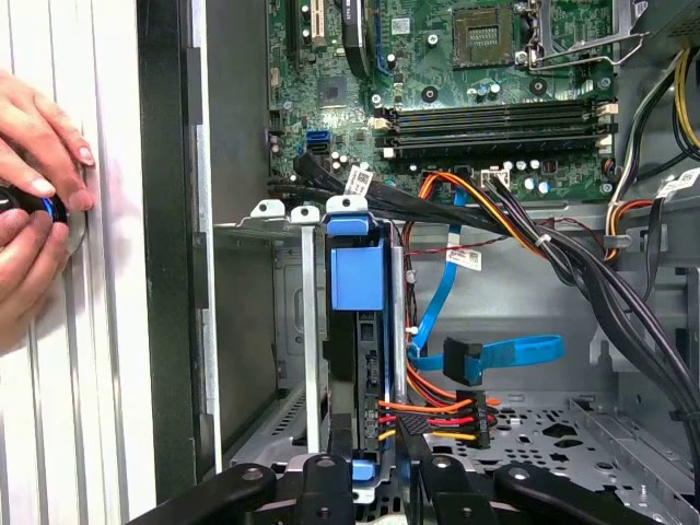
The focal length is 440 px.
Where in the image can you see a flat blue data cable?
(491,356)

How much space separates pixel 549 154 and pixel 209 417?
272 millimetres

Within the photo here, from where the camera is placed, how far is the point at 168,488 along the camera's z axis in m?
0.178

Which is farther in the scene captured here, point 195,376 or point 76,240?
point 76,240

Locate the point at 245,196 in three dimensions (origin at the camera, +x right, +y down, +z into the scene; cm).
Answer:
(-6.2, -4.3, 26.3)

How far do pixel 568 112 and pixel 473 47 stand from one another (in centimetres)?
8.0

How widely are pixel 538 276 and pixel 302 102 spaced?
0.721 ft

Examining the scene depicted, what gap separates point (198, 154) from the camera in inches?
7.05

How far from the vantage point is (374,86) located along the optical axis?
31.8 cm

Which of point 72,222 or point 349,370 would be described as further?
point 72,222

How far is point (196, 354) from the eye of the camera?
179mm

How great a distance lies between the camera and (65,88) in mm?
373

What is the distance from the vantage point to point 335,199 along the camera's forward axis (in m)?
0.181

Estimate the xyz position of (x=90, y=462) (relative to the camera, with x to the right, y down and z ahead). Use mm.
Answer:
(-227, 172, 379)

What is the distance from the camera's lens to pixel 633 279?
253mm

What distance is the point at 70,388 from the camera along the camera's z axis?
380 millimetres

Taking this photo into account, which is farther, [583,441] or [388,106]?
[388,106]

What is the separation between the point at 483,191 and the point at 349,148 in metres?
0.103
